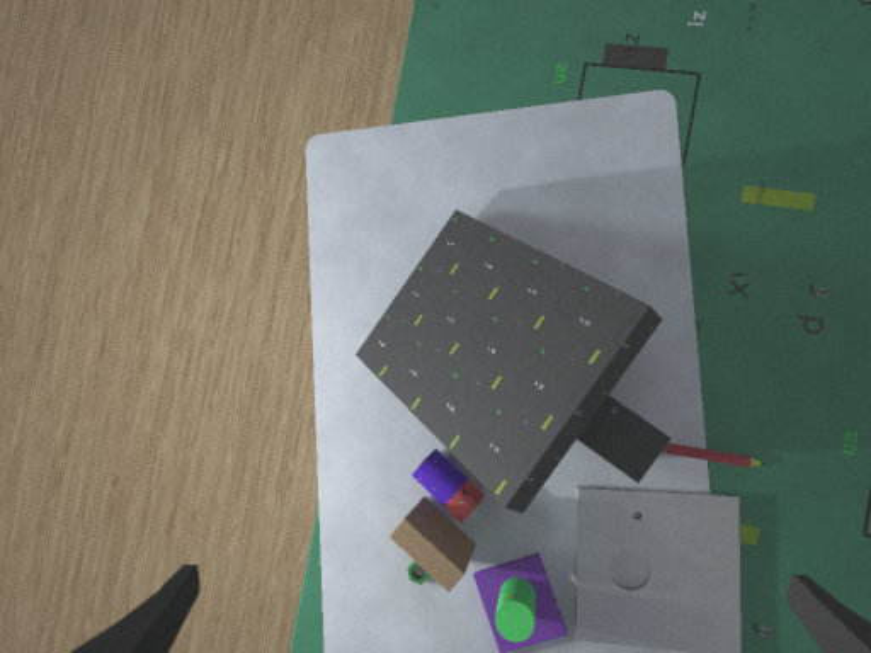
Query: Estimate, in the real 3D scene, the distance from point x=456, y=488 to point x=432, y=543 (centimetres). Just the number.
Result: 5.9
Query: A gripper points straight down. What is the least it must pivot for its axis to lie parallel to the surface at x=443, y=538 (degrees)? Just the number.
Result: 0
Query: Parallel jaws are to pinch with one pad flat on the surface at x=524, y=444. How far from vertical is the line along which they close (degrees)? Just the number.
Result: 35
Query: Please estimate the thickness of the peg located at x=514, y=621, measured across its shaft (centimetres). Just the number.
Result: 3.1
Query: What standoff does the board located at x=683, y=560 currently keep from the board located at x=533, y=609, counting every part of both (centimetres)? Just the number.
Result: 0.7
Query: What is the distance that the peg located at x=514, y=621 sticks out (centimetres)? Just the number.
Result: 5.4
